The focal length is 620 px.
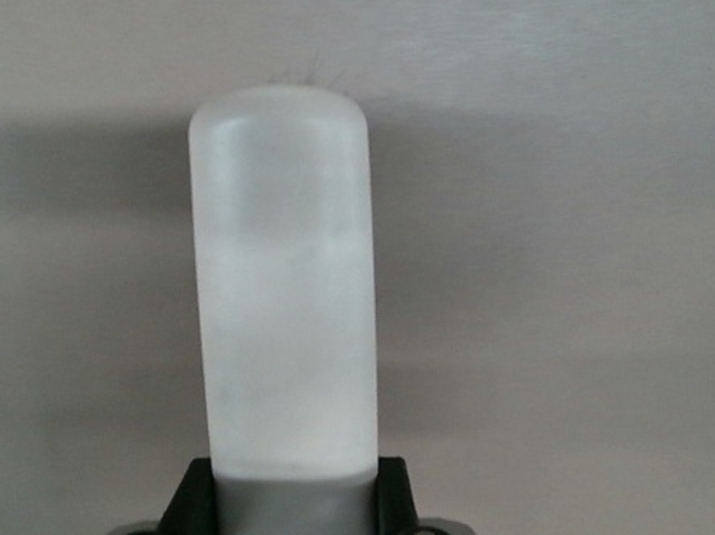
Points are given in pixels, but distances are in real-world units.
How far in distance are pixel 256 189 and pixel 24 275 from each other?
11.9 cm

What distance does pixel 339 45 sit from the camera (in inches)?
7.33

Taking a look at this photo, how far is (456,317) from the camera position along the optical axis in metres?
0.211

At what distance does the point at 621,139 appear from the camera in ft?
0.638

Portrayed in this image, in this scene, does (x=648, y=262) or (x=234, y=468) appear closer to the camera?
(x=234, y=468)

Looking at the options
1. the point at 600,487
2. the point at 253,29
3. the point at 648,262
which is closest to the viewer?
the point at 253,29

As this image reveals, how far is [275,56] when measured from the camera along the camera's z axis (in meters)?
0.187

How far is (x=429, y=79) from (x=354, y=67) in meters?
0.023

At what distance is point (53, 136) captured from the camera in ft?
0.635

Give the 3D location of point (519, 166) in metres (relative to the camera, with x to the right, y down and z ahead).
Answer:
(0.051, -0.032, 0.197)

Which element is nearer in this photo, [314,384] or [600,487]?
[314,384]

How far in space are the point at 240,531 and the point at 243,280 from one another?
0.196 feet

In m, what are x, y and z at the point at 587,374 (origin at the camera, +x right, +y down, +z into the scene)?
(0.080, 0.037, 0.217)

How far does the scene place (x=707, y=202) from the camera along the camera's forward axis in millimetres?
200

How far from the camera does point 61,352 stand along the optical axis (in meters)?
0.214

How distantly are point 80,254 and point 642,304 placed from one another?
18.9cm

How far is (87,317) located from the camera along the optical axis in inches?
8.29

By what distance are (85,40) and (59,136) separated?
0.102 feet

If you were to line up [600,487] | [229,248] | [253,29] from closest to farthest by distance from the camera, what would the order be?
[229,248]
[253,29]
[600,487]

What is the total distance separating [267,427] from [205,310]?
0.030 m

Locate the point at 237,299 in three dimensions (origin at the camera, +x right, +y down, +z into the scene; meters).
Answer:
(-0.027, 0.007, 0.137)

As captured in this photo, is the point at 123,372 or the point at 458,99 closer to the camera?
the point at 458,99

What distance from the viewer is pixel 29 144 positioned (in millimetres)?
194
